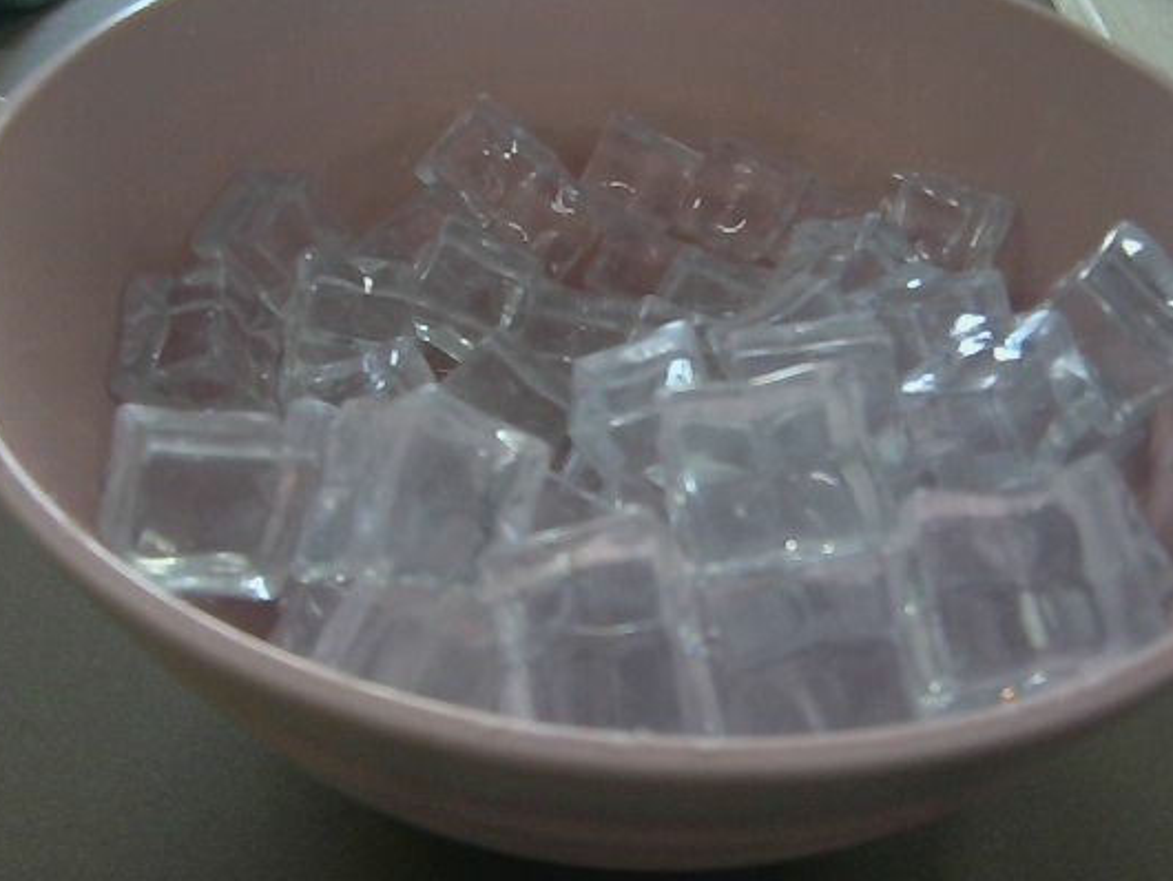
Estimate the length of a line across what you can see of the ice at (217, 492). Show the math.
Real span ≈ 2.5 cm
Endpoints: (110, 474), (306, 507)
Span in pixels = sqrt((306 - 110)^2 + (507 - 474)^2) = 199 px
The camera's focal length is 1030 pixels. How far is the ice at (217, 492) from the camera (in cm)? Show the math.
Distance from the camera = focal length * real span / span in pixels = 1030 * 2.5 / 199 = 12.9 cm
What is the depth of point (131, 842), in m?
0.171
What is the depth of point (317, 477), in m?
0.135
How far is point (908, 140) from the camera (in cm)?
22.9
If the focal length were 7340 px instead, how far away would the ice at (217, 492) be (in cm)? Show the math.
Distance from the camera = focal length * real span / span in pixels = 7340 * 2.5 / 199 = 92.2 cm
